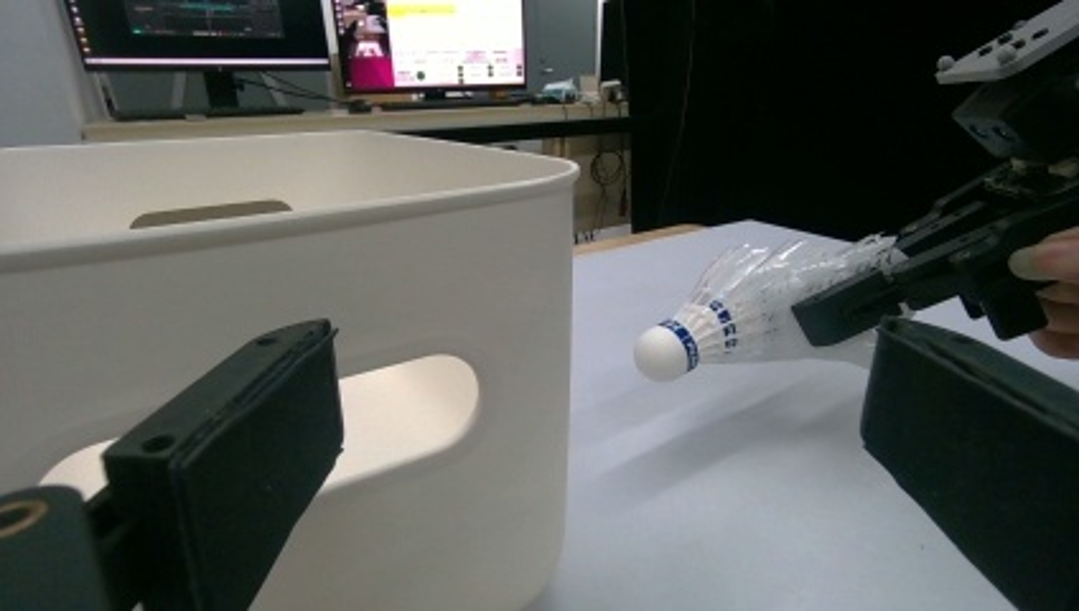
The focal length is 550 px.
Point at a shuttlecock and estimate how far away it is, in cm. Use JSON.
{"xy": [731, 324], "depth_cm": 25.8}
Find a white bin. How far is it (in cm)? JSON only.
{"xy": [418, 253], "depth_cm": 12.1}
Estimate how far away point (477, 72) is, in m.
1.85
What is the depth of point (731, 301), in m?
0.26
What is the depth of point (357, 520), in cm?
13.4
